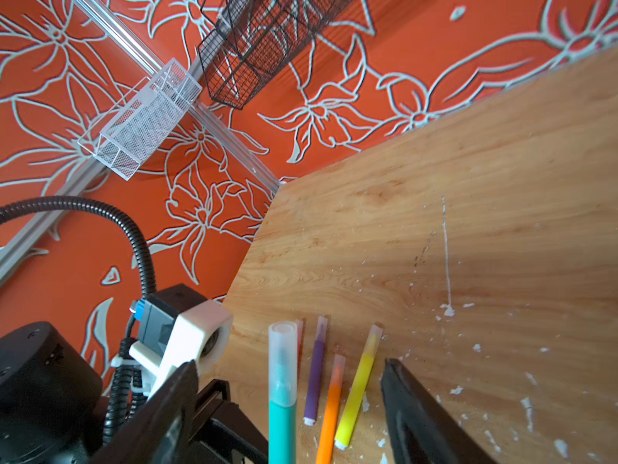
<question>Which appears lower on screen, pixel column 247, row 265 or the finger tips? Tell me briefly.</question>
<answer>In the photo, the finger tips appear lower than pixel column 247, row 265.</answer>
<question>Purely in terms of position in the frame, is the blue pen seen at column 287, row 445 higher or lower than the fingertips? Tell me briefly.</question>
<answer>In the frame, the blue pen seen at column 287, row 445 appears lower than the fingertips.</answer>
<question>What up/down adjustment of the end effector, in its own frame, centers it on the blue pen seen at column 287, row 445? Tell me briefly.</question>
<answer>It's 4in down in the gripper's frame.</answer>
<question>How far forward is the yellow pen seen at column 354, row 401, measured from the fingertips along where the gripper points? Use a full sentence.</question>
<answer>The gripper's remaining advance to be level with the yellow pen seen at column 354, row 401 is 5in.</answer>
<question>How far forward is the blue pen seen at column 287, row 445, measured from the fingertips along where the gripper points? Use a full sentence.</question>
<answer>The gripper's remaining advance to be level with the blue pen seen at column 287, row 445 is 1in.</answer>
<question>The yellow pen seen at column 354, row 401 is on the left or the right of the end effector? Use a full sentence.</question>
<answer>With the gripper as reference, the yellow pen seen at column 354, row 401 sits to the right.</answer>
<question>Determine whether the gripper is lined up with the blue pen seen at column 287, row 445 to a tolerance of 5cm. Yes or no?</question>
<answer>No.</answer>
